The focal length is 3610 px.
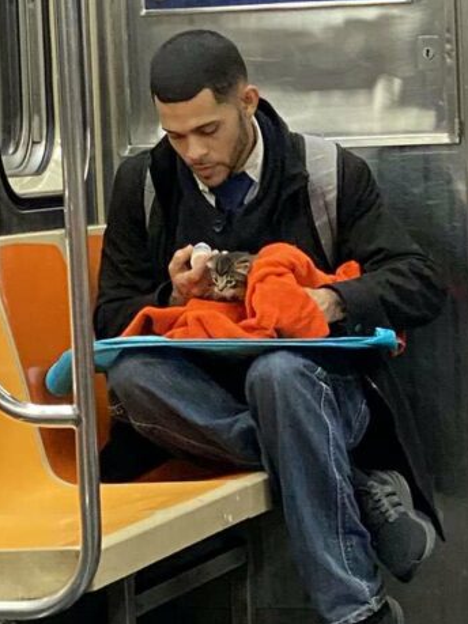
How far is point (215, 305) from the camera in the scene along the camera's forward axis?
7368 millimetres

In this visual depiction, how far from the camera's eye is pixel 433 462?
8.28 m

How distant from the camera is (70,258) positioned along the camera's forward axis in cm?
469

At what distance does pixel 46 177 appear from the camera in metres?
8.05

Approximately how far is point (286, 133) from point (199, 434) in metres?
0.75

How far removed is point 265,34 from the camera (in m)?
8.34

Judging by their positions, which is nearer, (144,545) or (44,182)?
(144,545)

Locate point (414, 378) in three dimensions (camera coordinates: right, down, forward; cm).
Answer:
(41, 15, 826)

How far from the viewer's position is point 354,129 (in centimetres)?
827

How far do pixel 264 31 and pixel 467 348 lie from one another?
87cm

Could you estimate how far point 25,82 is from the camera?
797 cm

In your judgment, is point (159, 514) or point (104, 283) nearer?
point (159, 514)

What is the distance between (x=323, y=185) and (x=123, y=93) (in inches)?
38.8

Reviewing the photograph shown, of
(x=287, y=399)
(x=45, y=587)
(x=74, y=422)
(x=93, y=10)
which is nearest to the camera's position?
(x=74, y=422)

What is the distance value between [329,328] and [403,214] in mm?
882

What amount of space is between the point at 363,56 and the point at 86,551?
10.3 feet

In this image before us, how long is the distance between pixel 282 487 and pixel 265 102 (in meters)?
1.07

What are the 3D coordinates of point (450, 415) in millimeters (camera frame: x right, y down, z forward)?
(495, 236, 8246)

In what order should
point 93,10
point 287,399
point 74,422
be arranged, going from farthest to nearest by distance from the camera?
1. point 93,10
2. point 287,399
3. point 74,422

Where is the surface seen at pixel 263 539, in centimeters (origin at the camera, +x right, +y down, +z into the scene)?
(7, 53, 846)

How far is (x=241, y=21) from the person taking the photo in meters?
8.36

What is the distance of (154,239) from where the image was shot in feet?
25.5

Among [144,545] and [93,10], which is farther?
[93,10]
